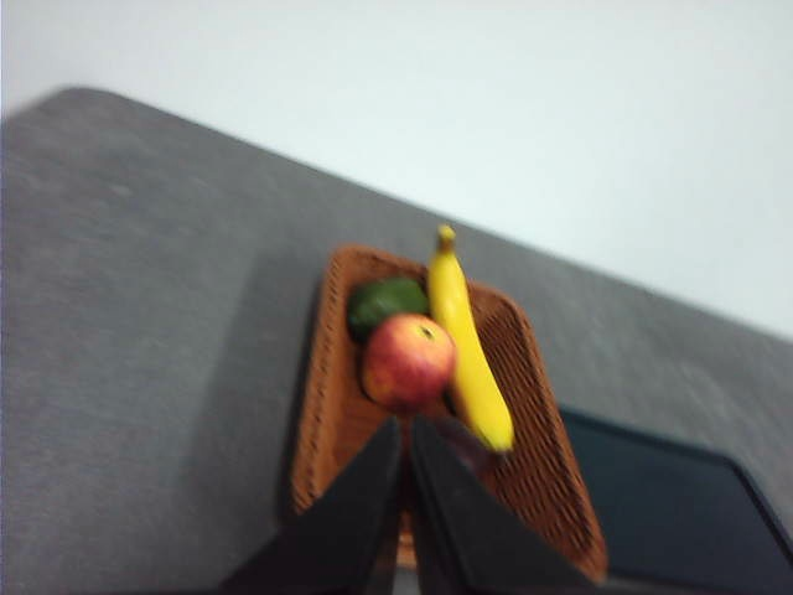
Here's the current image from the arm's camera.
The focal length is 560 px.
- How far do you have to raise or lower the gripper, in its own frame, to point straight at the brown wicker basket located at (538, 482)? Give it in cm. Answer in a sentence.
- Jog 19.0 centimetres down.
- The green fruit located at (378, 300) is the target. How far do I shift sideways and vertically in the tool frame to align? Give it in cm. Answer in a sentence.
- Go 2.3 centimetres left and 9.1 centimetres down.
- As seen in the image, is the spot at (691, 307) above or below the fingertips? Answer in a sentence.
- The spot at (691, 307) appears above the fingertips in the image.
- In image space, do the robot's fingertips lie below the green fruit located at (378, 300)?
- Yes.
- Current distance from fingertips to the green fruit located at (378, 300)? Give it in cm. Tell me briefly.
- About 33.6 centimetres.
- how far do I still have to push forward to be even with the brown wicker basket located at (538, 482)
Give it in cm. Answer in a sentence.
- That'd be 22.2 centimetres.
